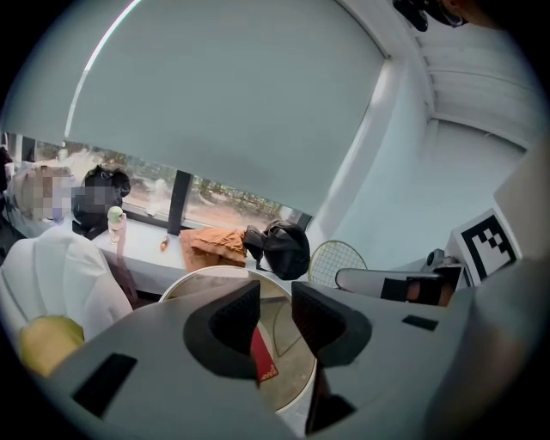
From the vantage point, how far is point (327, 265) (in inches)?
34.09

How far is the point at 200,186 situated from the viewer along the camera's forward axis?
78.1cm

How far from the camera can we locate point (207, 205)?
2.823ft

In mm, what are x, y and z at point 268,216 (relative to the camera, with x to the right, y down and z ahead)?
(-73, -8, 1116)

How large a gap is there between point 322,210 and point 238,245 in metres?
0.643

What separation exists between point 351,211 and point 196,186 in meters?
1.037

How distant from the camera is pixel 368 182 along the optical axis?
0.740 meters

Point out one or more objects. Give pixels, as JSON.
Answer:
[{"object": "book", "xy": [263, 362]}]

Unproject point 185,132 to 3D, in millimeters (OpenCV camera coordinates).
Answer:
(-402, -374, 439)

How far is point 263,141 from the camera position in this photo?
59.3cm

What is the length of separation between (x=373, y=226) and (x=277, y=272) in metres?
0.894

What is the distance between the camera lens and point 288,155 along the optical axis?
0.675 m

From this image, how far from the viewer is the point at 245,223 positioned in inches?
41.13

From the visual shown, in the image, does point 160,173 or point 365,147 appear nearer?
point 160,173

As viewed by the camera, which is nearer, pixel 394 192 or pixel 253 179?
pixel 253 179

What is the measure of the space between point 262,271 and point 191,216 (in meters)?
0.613

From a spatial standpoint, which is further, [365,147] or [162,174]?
[365,147]

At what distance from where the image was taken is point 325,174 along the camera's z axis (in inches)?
32.82
